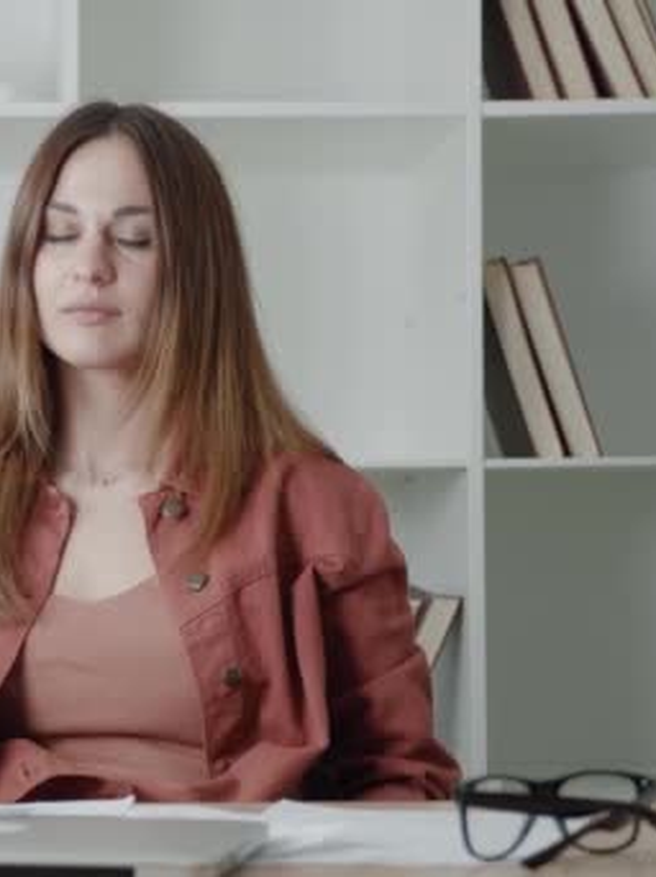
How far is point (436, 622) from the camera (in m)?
2.59
